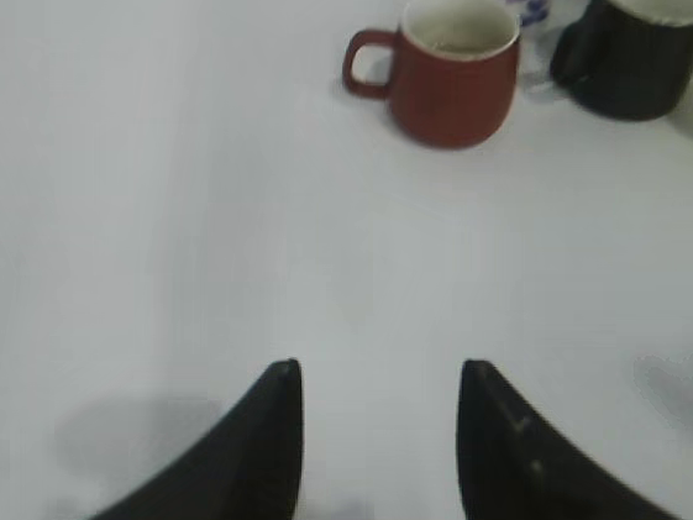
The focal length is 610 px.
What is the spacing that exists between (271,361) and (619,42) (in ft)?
1.021

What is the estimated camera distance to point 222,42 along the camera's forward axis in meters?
0.506

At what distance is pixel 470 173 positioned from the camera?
1.369 feet

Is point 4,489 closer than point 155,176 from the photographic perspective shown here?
Yes

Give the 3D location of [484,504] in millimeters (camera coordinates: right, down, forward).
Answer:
(22, 39, 98)

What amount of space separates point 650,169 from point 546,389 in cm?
19.2

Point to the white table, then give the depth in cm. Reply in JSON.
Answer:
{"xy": [194, 213], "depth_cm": 39.9}

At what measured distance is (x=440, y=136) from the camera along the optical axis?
41.6 centimetres

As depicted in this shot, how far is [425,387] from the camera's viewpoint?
327mm

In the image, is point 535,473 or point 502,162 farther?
point 502,162

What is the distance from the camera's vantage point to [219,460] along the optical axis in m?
0.083

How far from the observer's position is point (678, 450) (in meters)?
0.307

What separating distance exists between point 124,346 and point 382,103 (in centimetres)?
25.3

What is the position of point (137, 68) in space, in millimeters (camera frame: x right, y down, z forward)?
(-165, -152, 485)

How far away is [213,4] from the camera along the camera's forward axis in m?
0.537

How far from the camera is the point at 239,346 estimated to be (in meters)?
0.342

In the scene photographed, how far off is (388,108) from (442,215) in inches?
4.35

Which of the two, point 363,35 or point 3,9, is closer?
point 363,35
